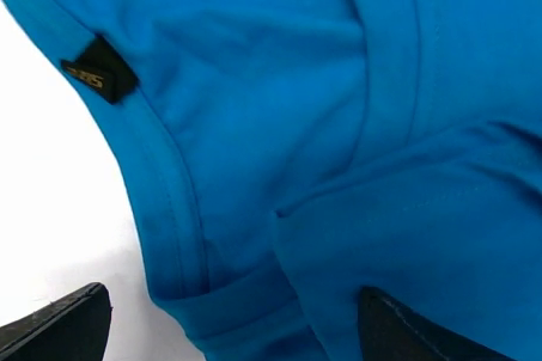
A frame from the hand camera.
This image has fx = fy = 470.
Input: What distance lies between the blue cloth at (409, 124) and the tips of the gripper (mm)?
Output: 76 mm
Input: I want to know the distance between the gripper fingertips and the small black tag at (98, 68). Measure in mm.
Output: 78 mm
